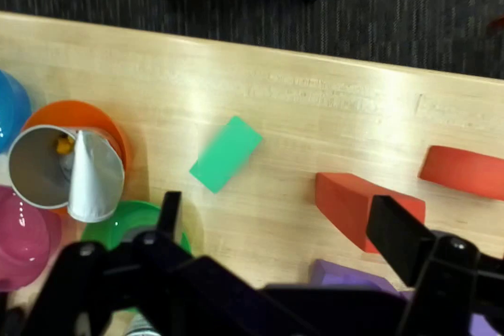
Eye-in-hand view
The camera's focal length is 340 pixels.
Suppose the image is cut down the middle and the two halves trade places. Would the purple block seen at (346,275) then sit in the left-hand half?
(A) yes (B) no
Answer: A
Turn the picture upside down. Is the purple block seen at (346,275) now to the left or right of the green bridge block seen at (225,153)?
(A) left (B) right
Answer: A
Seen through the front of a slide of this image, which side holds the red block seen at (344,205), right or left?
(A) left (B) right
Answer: B
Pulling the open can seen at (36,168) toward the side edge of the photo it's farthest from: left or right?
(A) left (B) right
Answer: B
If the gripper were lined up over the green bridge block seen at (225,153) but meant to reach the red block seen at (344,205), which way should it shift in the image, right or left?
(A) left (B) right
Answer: B
